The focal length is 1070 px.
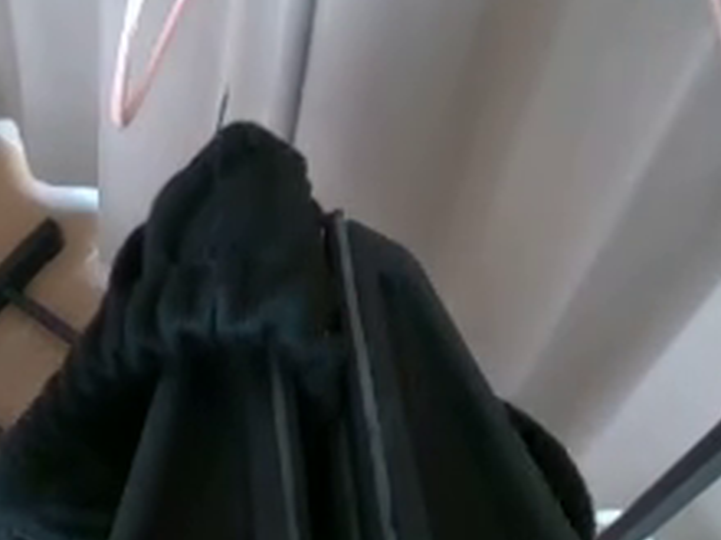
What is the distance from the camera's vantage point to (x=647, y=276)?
96.8 centimetres

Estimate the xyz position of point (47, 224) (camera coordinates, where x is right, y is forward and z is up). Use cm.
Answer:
(-44.0, 144.8, 6.4)

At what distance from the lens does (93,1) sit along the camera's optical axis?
3.618ft

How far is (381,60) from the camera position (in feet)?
3.047

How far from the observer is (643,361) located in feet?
3.322

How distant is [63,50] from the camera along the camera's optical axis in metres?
1.199

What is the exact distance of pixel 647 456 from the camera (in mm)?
1149

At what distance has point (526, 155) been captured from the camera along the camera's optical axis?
3.016 feet

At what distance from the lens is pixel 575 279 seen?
1.073m

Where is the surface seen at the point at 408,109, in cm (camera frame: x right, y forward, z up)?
(3.7, 98.2, 14.4)

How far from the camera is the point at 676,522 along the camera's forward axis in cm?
125.8
